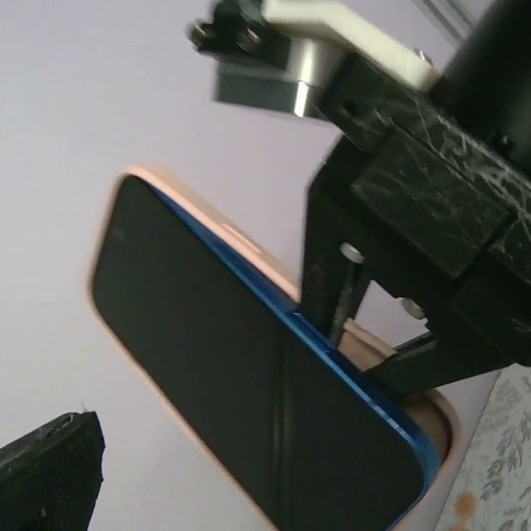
what in-plane offset gets the end effector aligned with the phone at 320,447 in the wrist cam view
Use cm.
Answer:
left by 0.1 / down by 4.0
Measured only along the gripper's pointing direction, how far away from the fingertips is the phone at 320,447 (cm)? Just the number.
Answer:
3.6
